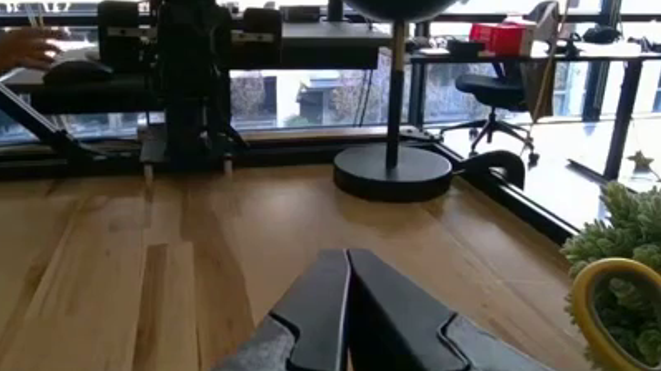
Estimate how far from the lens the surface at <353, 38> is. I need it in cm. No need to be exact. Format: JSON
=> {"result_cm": 106}
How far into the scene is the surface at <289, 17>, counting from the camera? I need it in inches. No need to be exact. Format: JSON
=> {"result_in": 57}
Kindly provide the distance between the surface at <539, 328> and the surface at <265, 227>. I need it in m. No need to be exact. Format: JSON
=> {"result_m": 0.28}
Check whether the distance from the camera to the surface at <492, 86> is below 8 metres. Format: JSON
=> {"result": true}
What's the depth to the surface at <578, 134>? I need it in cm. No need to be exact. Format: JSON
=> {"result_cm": 392}
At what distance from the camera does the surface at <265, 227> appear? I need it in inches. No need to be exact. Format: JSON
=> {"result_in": 23}
